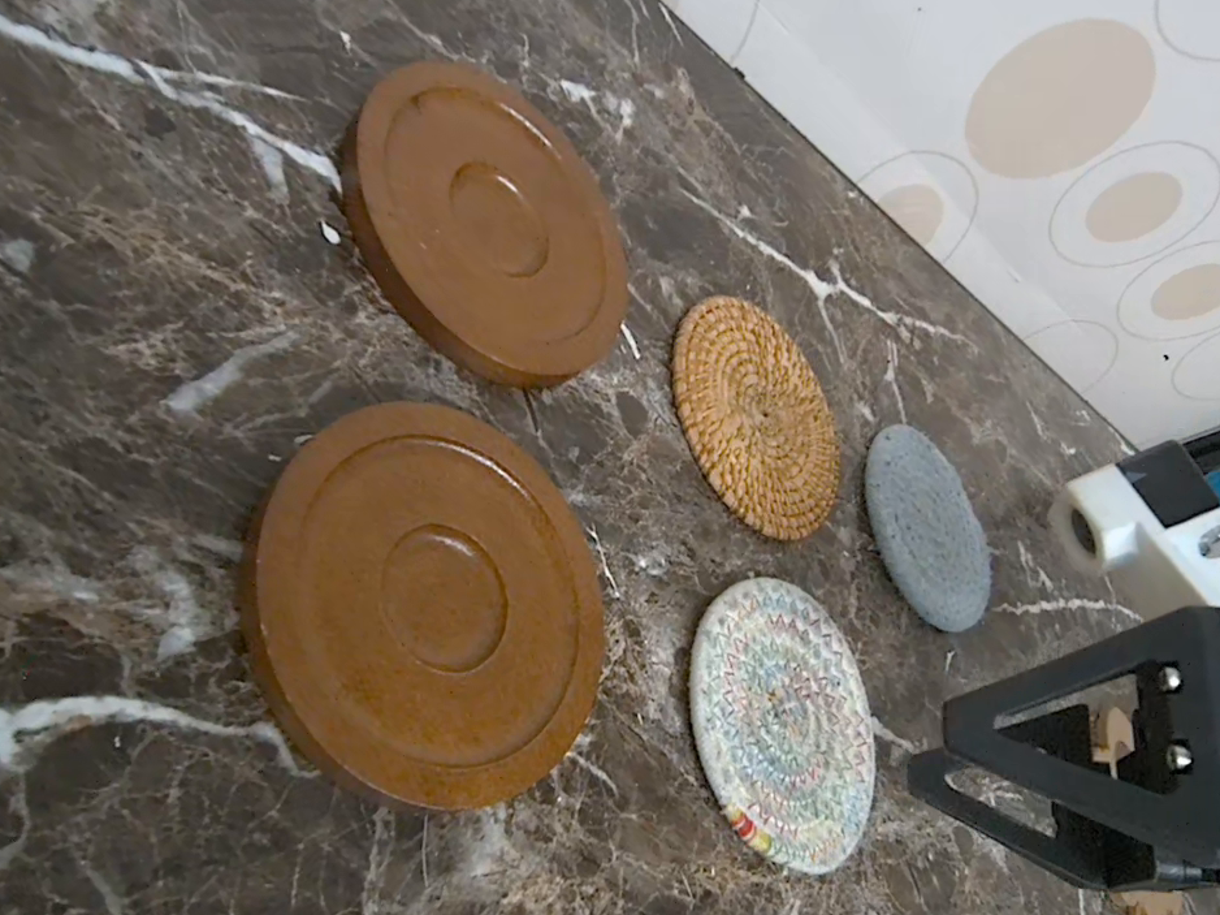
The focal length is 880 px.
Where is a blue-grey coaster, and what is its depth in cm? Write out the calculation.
Location: (926, 527)
Edge pixels: (881, 427), (970, 629)
Apparent size = sqrt((970 - 881)^2 + (629 - 427)^2) = 221 px
True size ≈ 10.9 cm
Distance = focal length * true size / apparent size = 880 * 10.9 / 221 = 43.4 cm
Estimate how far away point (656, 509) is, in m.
0.33
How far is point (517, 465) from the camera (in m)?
0.28
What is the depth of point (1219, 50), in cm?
49.6
